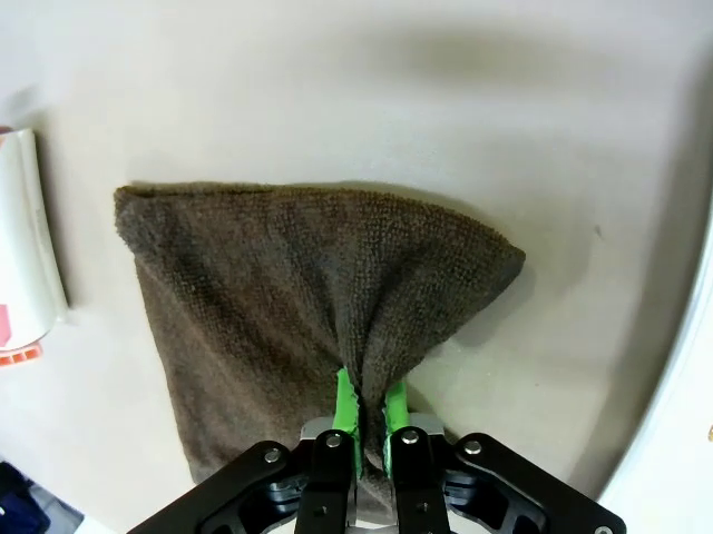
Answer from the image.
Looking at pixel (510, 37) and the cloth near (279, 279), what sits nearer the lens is pixel (510, 37).
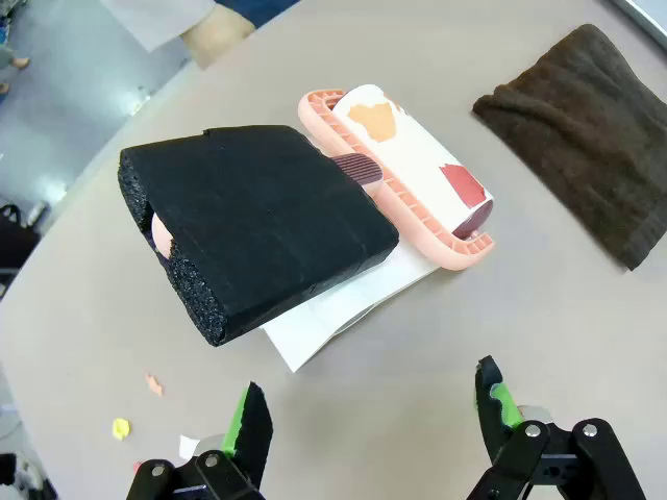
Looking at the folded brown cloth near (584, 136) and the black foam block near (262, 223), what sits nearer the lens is the black foam block.
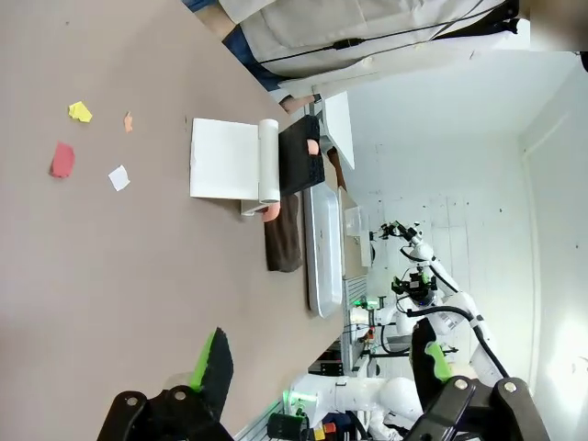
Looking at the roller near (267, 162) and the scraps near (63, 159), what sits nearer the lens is the scraps.
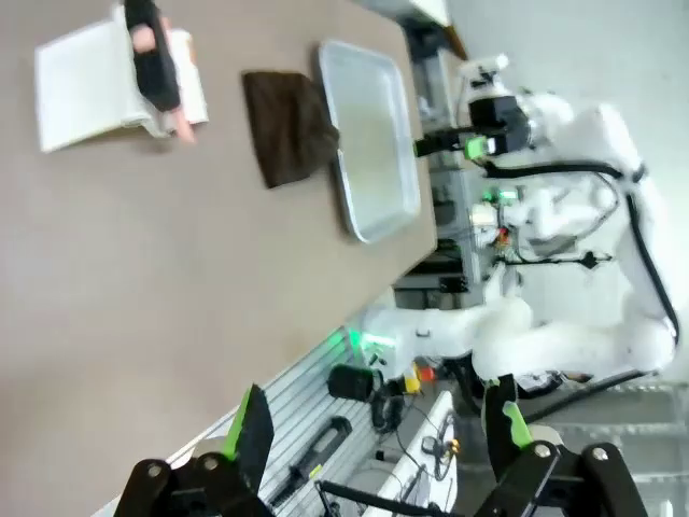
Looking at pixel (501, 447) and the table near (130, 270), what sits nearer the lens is pixel (501, 447).
